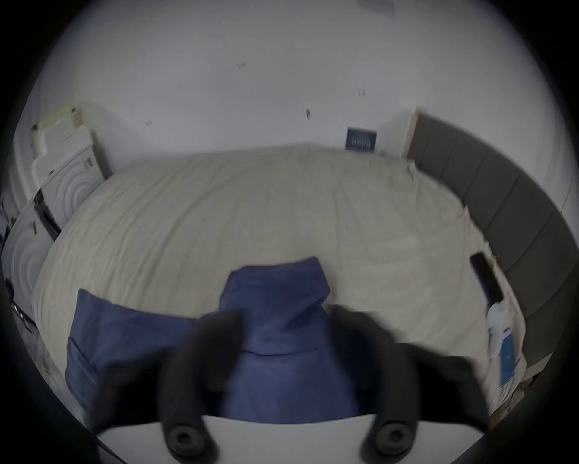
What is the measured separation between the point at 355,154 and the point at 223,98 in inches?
29.14

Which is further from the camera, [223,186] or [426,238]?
[223,186]

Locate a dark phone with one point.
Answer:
(485, 279)

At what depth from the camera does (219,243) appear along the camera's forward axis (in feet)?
1.14

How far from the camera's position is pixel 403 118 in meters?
0.69

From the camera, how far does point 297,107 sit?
0.72 meters

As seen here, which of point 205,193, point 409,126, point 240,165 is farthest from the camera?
point 409,126

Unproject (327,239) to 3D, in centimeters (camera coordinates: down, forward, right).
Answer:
(1.5, 35.6, 8.0)

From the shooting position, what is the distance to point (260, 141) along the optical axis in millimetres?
850

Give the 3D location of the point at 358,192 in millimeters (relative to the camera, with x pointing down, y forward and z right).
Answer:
(-121, 486, 208)

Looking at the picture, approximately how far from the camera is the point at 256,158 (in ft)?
2.26

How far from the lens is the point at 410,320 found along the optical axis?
0.735ft

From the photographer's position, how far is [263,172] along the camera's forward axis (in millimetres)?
576

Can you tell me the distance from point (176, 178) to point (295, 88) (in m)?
0.69

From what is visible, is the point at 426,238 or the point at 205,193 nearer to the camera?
the point at 426,238

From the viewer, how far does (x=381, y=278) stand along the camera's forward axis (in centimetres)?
28.6

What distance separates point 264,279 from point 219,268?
3.87 inches

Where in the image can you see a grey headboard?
[500,219]

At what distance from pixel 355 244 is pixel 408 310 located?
17.2 cm
